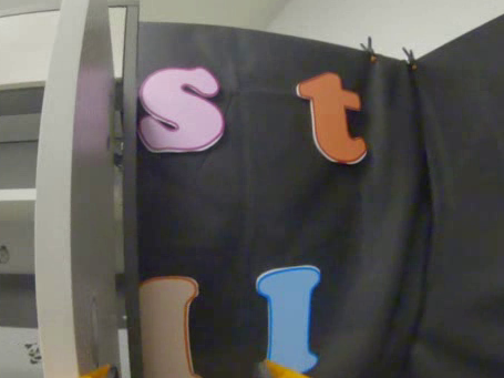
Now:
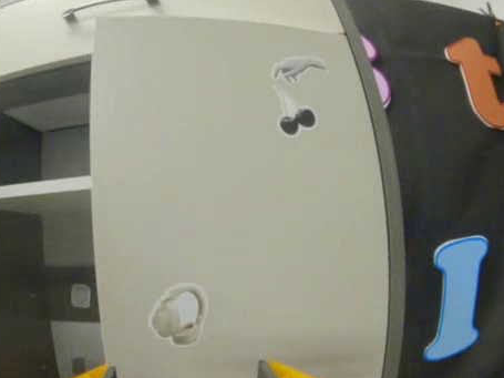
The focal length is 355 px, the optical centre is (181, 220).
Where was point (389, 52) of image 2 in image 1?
[233, 89]
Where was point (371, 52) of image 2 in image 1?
[211, 89]
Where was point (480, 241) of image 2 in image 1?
[310, 270]
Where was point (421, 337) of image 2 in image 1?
[252, 359]
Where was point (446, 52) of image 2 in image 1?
[298, 88]
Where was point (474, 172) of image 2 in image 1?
[310, 204]
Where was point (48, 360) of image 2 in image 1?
out of view
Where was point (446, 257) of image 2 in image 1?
[270, 285]
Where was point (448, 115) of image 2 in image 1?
[288, 150]
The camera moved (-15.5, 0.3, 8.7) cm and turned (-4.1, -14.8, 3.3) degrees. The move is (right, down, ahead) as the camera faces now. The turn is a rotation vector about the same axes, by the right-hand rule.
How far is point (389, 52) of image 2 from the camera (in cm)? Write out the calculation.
Same point in image 1: (233, 89)
Lens distortion: too large to triangulate
Depth by eye ≈ 57.6 cm
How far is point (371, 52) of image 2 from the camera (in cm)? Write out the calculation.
Same point in image 1: (211, 89)
Lens distortion: too large to triangulate
Depth by eye ≈ 58.2 cm
